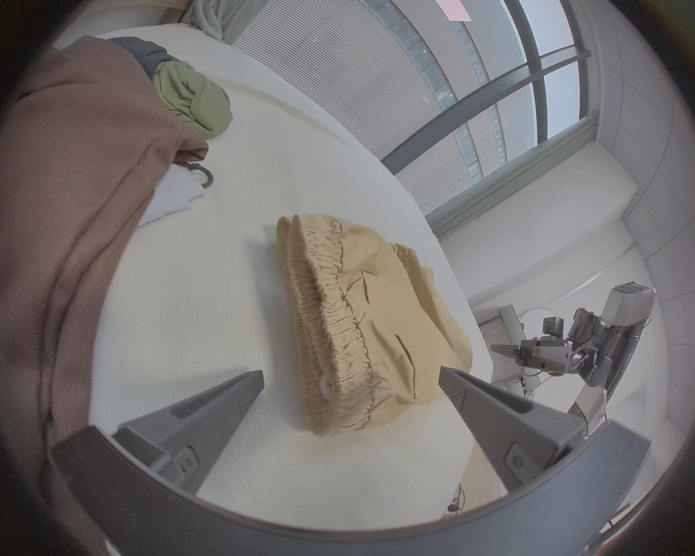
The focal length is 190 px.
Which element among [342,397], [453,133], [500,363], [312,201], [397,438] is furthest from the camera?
[500,363]

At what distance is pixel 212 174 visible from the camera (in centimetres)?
13.4

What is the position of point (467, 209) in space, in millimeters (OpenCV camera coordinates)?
(1219, -711, 1647)

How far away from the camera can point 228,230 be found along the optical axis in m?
0.128

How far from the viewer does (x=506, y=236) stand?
158.1 centimetres

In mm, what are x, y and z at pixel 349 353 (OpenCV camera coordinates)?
(1, 40, 98)

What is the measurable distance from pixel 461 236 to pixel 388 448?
2.263m

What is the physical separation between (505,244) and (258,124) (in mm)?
2259

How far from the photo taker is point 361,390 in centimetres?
9.5

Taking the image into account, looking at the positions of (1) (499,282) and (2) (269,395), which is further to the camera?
(1) (499,282)

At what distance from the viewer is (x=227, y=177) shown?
145mm

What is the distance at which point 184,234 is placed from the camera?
0.325 feet

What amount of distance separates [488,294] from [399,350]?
2.307m

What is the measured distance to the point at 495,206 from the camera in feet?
5.480

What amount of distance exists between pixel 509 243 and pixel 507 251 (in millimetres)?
94

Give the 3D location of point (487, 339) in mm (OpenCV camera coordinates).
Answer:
(1855, 804, 2065)

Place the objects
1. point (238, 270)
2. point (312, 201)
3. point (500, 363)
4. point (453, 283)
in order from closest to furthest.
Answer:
point (238, 270)
point (312, 201)
point (453, 283)
point (500, 363)

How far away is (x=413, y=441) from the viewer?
0.158 m

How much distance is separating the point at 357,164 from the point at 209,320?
23.24 inches

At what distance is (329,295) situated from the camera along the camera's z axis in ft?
0.343

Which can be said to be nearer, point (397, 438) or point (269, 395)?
point (269, 395)

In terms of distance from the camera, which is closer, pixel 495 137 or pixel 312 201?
pixel 312 201

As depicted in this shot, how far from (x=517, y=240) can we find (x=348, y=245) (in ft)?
7.416
